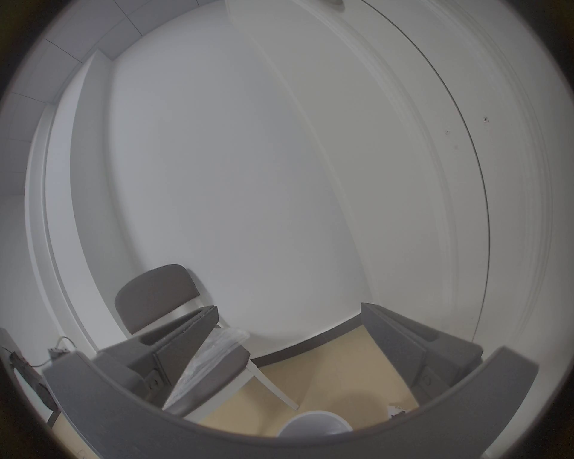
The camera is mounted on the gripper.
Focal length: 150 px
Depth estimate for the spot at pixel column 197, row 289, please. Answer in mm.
683
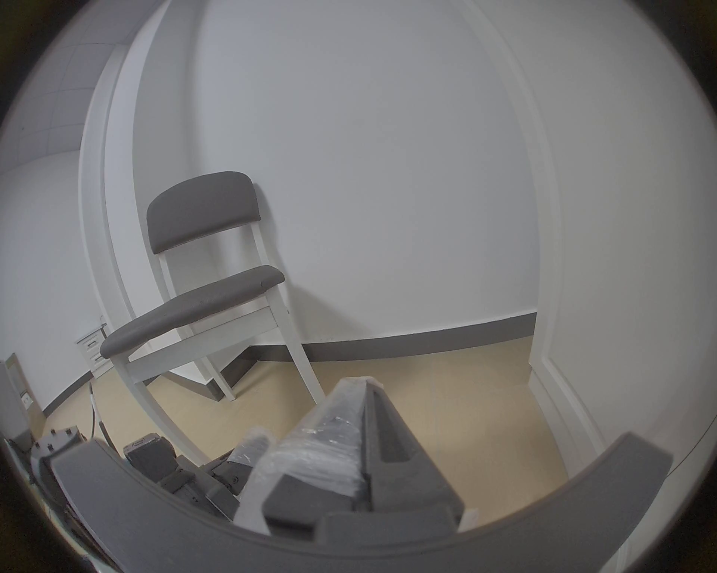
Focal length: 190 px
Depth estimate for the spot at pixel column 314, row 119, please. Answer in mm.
463
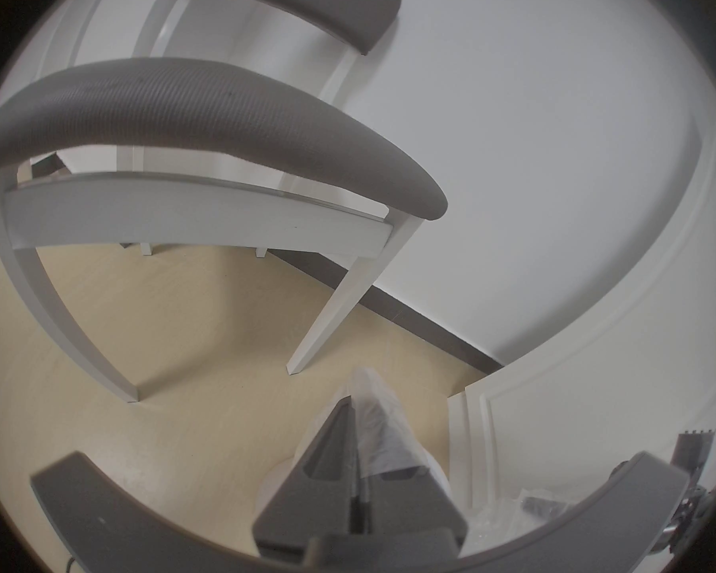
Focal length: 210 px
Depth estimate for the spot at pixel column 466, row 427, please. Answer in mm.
471
